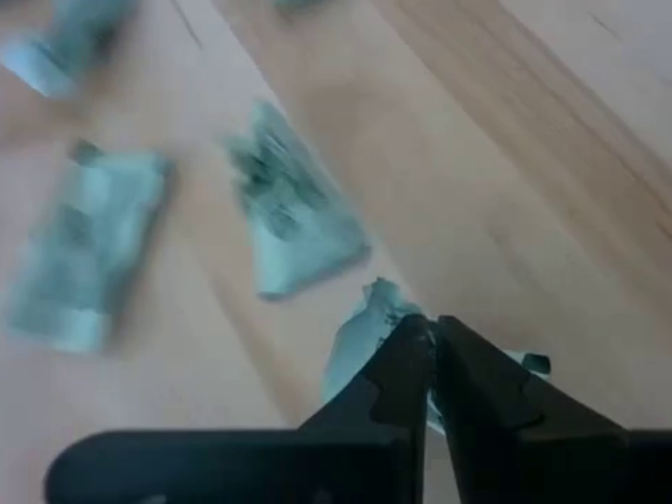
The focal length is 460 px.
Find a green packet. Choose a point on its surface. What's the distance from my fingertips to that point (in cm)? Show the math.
Where the fingertips would meet: at (432, 335), depth ≈ 11.0 cm
Green packet: at (88, 237), depth ≈ 13.2 cm
Ahead = object depth - fingertip depth = 13.2 - 11.0 = 2.2 cm
Right of the fingertips ≈ -9.9 cm
Down from the fingertips ≈ -2.5 cm
Straight-line distance = sqrt(ahead^2 + right^2 + down^2) = sqrt(2.2^2 + (-9.9)^2 + (-2.5)^2) = 10.4 cm
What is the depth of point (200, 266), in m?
0.129
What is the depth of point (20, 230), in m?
0.139
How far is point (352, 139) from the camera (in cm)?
13.7
